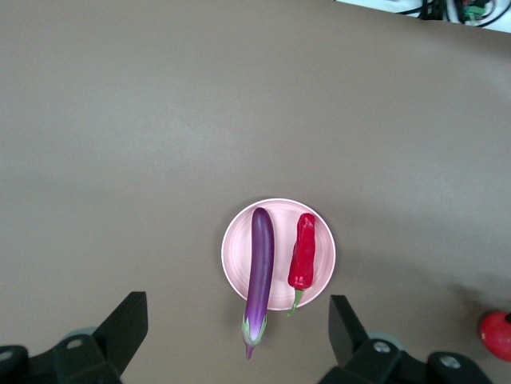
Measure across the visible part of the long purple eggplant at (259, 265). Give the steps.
Physical span ≈ 23.5 cm
Endpoints: (252, 350), (265, 210)
Span in the image = √((265 − 252)² + (350 − 210)²) = 141 px
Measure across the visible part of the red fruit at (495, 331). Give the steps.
Physical span ≈ 6.7 cm
Endpoints: (495, 312), (495, 355)
Span in the image = 355 − 312 = 43 px
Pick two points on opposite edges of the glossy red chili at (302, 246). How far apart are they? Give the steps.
Physical span ≈ 15.8 cm
Endpoints: (299, 302), (305, 214)
Span in the image = √((305 − 299)² + (302 − 214)²) = 88 px
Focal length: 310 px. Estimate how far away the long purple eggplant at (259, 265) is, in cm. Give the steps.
Depth = focal length × physical span / span in the image = 310 × 23.5 / 141 = 51.7 cm
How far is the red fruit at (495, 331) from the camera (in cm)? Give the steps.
Depth = focal length × physical span / span in the image = 310 × 6.7 / 43 = 48.3 cm
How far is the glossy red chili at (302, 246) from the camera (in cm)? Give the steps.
Depth = focal length × physical span / span in the image = 310 × 15.8 / 88 = 55.7 cm
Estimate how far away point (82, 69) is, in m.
0.559
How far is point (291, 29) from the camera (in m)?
0.534
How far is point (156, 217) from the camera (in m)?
0.573
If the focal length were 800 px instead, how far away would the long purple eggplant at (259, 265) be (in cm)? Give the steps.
Depth = focal length × physical span / span in the image = 800 × 23.5 / 141 = 133.3 cm
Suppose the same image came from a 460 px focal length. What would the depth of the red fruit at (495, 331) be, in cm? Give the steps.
Depth = focal length × physical span / span in the image = 460 × 6.7 / 43 = 71.7 cm
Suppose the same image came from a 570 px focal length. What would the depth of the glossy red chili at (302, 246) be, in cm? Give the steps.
Depth = focal length × physical span / span in the image = 570 × 15.8 / 88 = 102.3 cm
